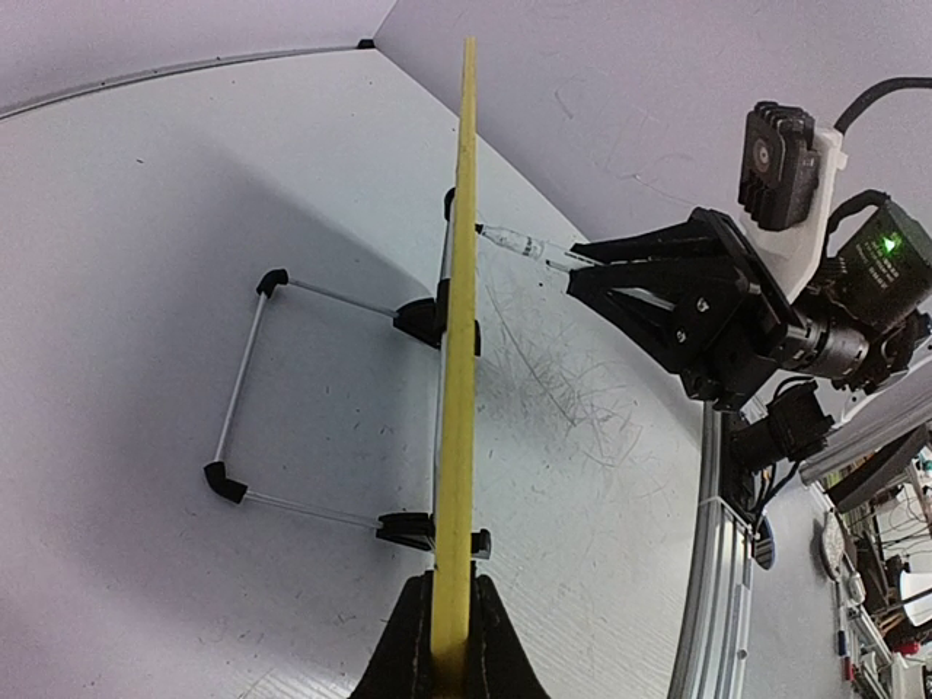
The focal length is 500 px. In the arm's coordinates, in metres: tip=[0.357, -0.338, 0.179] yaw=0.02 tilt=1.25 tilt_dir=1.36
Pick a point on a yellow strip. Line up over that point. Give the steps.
Yellow strip: pixel (455, 488)
Spot straight below the gripper: (261, 643)
Offset right in the image: about -0.014 m, ignoring height (the point only appears right of the landing spot because of the viewpoint)
Offset up in the image: about 0.012 m
Image right, in the arm's axes = (cos(yaw), sin(yaw)) = (cos(0.02), sin(0.02)) = (1.000, 0.020)
Image up, in the arm's axes = (-sin(yaw), cos(yaw)) = (-0.020, 1.000)
Move = offset right * image right + offset up * image up = -0.014 * (1.000, 0.020) + 0.012 * (-0.020, 1.000) = (-0.014, 0.012) m
New position = tip + move = (0.357, -0.338) + (-0.014, 0.012) = (0.343, -0.326) m
Distance to move = sqrt((-0.014)^2 + 0.012^2) = 0.018 m
Lined up before the move (within 0.02 m)? 0.018 < 0.02, so yes
